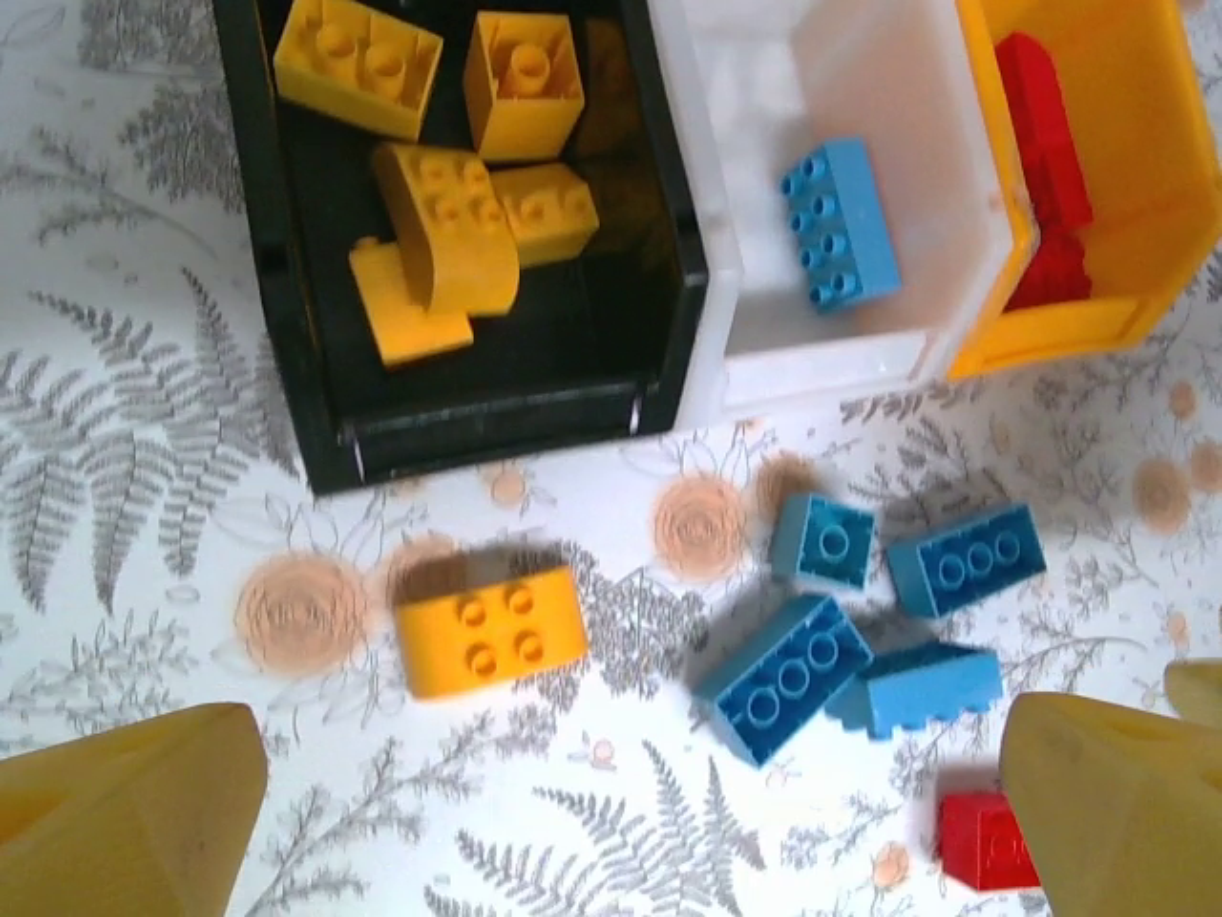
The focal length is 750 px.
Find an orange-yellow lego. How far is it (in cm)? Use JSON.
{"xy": [516, 629], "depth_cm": 24.7}
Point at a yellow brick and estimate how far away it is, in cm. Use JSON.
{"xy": [545, 199], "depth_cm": 25.6}
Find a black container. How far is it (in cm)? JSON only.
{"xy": [575, 354], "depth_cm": 28.2}
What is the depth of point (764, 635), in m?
0.29
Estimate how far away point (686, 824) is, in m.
0.28
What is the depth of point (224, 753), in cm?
8.6
